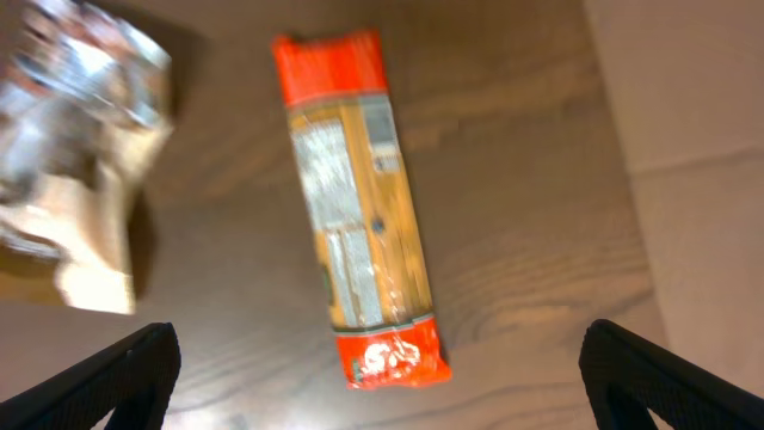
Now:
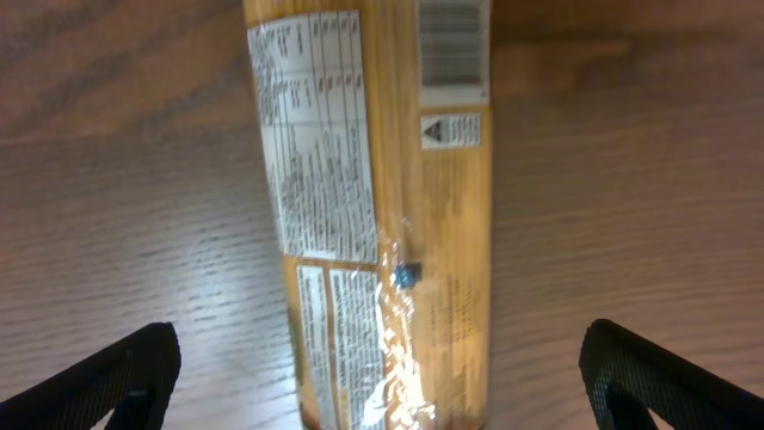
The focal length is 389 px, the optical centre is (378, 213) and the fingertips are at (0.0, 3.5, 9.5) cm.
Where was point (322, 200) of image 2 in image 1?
[334, 200]
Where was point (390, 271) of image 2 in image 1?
[371, 227]
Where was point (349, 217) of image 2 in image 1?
[347, 205]
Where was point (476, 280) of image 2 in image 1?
[410, 229]
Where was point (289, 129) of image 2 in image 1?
[315, 171]
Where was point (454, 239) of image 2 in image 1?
[395, 210]
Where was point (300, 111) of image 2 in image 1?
[319, 162]
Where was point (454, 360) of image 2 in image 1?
[407, 270]
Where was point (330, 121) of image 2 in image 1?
[333, 164]
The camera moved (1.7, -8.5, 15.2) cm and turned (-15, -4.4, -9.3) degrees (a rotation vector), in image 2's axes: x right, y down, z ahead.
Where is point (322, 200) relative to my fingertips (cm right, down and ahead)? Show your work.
Match in image 1: (334, 200)
Lens distortion: small
With the camera's turn undone = (334, 200) rotated by (15, 4.4, 9.3) degrees = (374, 91)
Shift in y = 91 - 200 = -109 px
Pixels from centre = 91 - 213 = -122 px
Depth = (focal length * move down - pixels from centre * move ahead) / shift = (389 * (-8.5) - (-122) * 15.2) / (-109) = (-3306.5 - (-1854.4)) / (-109) = -1452.1 / (-109) = 13.3 cm
Right of the camera = (x - centre x) * depth / focal length = (322 - 378) * 13.3 / 389 = -1.9 cm
Down from the camera = (y - centre y) * depth / focal length = (200 - 213) * 13.3 / 389 = -0.4 cm
Offset = (right, down, depth) - fingertips = (-1.9, -0.4, 13.3) - (0.0, 3.5, 9.5) = (-1.9, -3.9, 3.8) cm
Between the fingers? no
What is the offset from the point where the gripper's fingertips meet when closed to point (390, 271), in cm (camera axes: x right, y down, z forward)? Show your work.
Match in image 1: (371, 227)
Lens distortion: small
With the camera's turn undone = (371, 227) rotated by (15, 4.4, 9.3) degrees = (407, 125)
Shift in y = 125 - 271 = -146 px
Pixels from centre = 125 - 213 = -88 px
Depth = (focal length * move down - pixels from centre * move ahead) / shift = (389 * (-8.5) - (-88) * 15.2) / (-146) = (-3306.5 - (-1337.6)) / (-146) = -1968.9 / (-146) = 13.5 cm
Right of the camera = (x - centre x) * depth / focal length = (390 - 378) * 13.5 / 389 = 0.4 cm
Down from the camera = (y - centre y) * depth / focal length = (271 - 213) * 13.5 / 389 = 2.0 cm
Offset = (right, down, depth) - fingertips = (0.4, 2.0, 13.5) - (0.0, 3.5, 9.5) = (0.4, -1.5, 4.0) cm
Between the fingers? no
